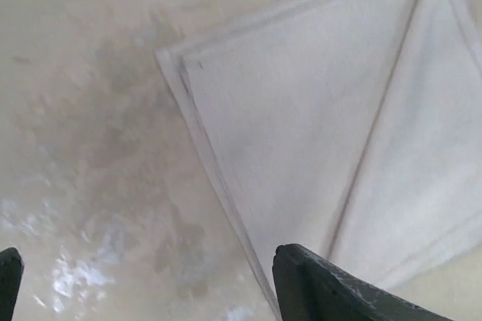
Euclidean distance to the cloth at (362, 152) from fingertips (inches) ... 10.7
